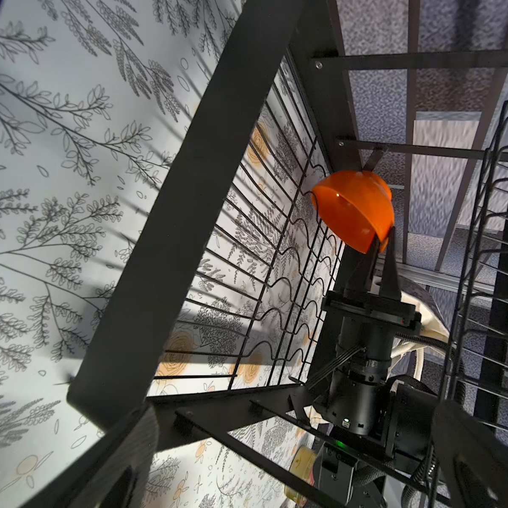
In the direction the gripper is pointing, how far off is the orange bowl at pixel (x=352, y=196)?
22.1 cm
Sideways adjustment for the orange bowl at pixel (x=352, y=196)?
6.1 cm to the right
